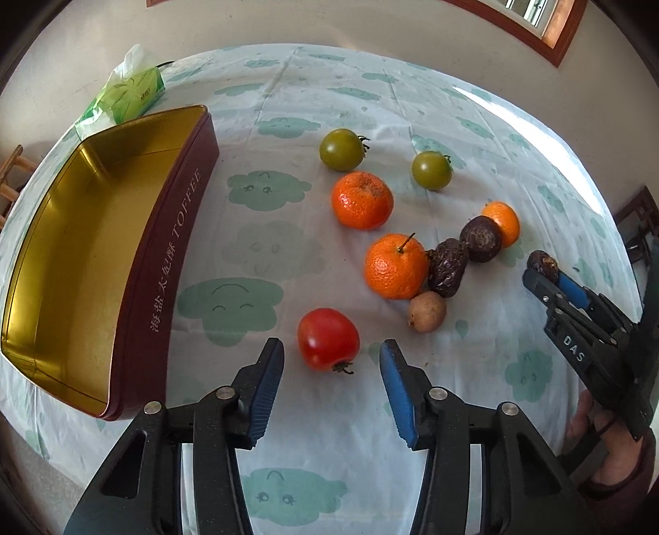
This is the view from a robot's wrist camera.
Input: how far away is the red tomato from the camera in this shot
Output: 12.0 centimetres
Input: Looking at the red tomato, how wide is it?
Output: 3.1 centimetres
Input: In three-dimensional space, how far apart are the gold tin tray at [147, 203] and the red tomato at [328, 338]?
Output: 18.9 centimetres
